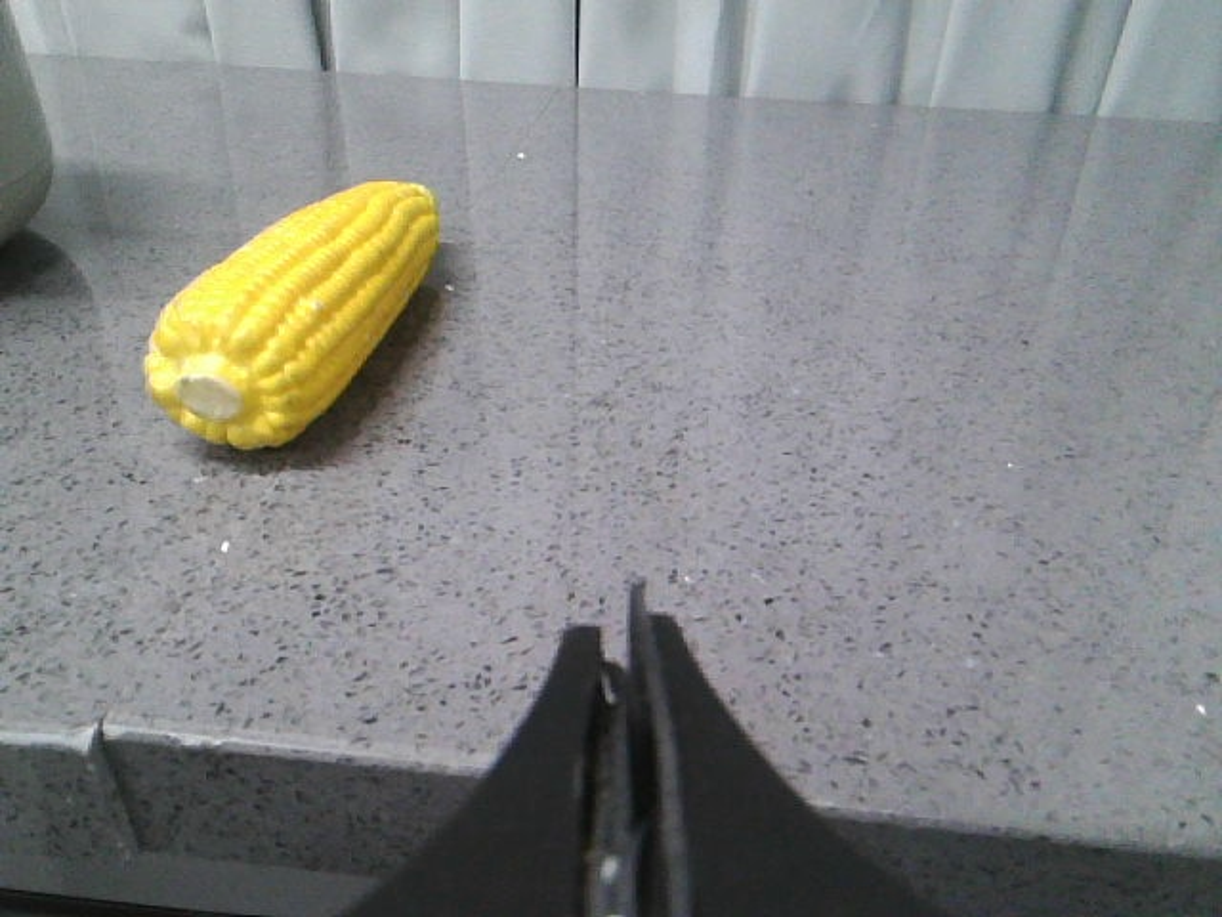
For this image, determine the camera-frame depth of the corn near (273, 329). Around 25.5 cm.
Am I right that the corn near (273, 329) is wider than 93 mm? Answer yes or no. no
